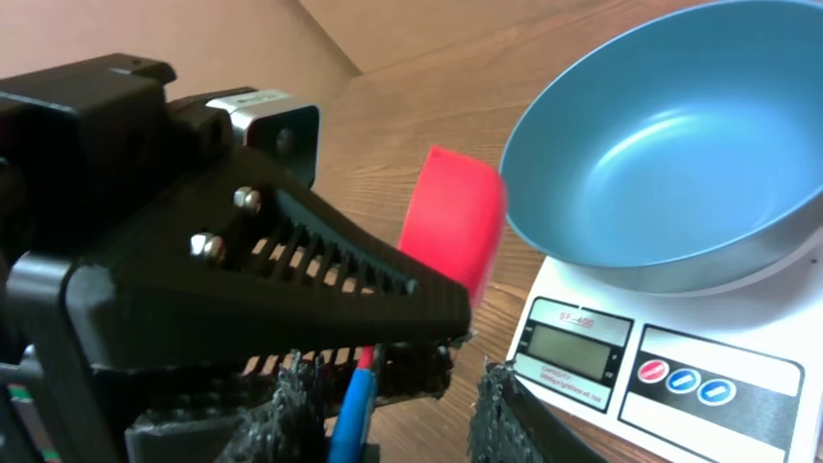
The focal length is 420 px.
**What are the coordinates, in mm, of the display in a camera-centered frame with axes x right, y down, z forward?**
(103, 76, 255)

